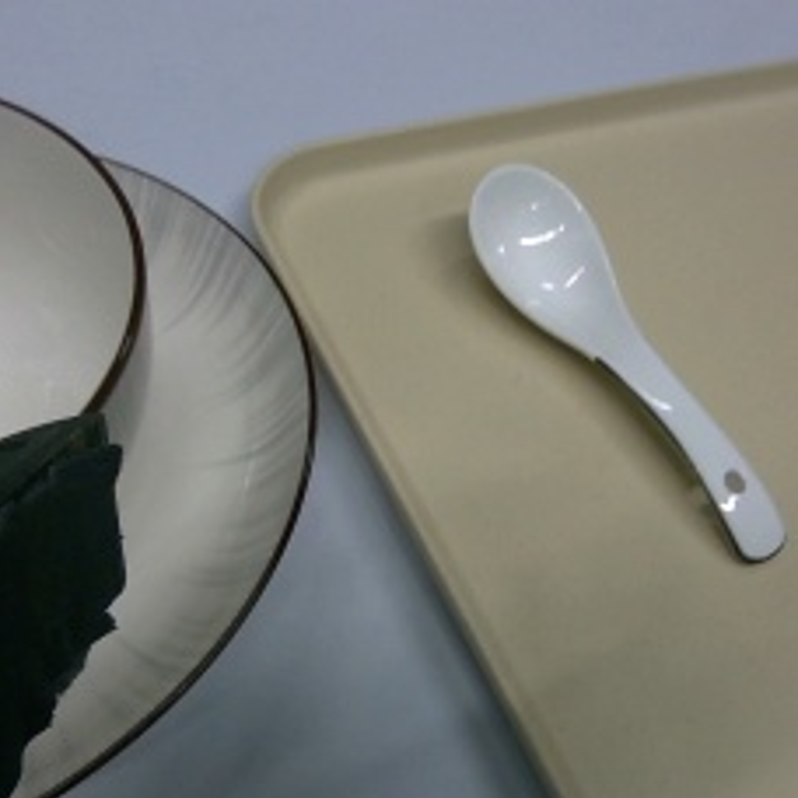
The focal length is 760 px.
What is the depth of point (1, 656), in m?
0.067
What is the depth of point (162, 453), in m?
0.183
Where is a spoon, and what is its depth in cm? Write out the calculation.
Pixel: (607, 330)
Edges: (488, 177), (771, 555)
Size in the image = √((771 - 488)² + (555 - 177)²) = 472 px
Actual size ≈ 13.7 cm
Depth = focal length × actual size / size in the image = 760 × 13.7 / 472 = 22.1 cm
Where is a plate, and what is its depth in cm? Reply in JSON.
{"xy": [211, 404], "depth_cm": 18.8}
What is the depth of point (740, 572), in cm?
19.7
